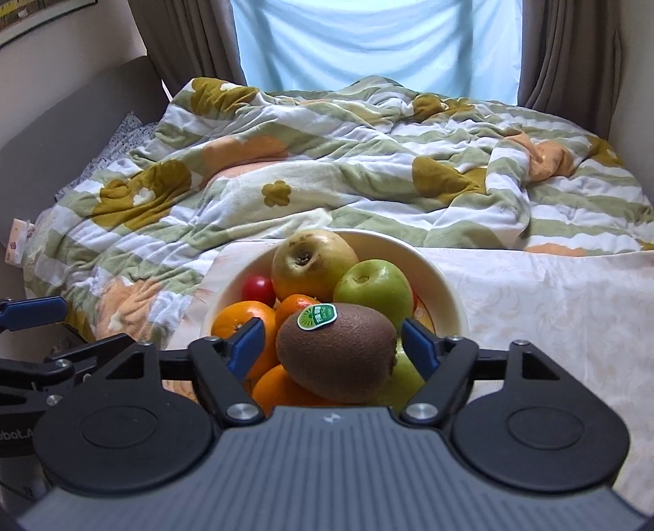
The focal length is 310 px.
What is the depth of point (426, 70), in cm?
114.7
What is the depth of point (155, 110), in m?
1.18
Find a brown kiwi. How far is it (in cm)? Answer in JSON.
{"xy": [343, 360], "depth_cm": 13.5}
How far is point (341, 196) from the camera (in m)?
0.64
